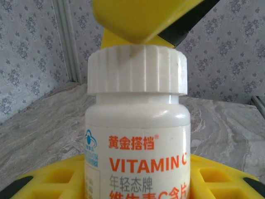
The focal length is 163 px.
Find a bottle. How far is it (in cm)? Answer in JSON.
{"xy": [136, 141], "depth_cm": 4.9}
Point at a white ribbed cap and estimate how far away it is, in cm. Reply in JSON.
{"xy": [136, 68], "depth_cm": 5.0}
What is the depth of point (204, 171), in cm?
7.0
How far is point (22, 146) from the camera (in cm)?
37.6
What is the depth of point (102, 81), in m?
0.054
